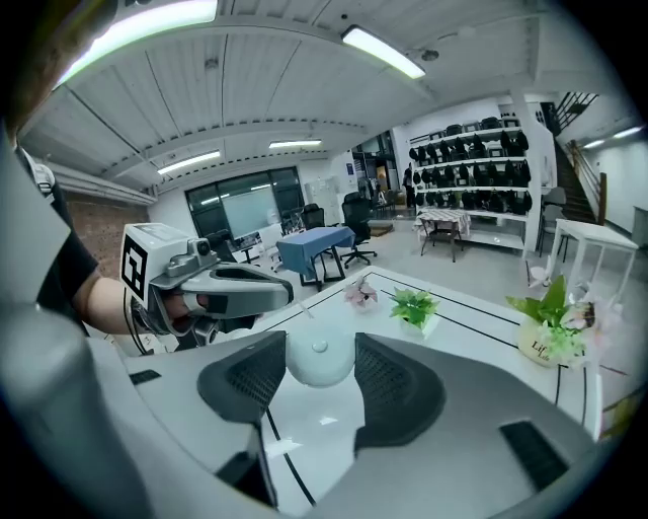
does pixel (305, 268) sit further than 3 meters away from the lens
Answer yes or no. No.
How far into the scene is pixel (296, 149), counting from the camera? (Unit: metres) Approximately 4.00 meters.
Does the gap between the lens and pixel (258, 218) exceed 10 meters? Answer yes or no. No.
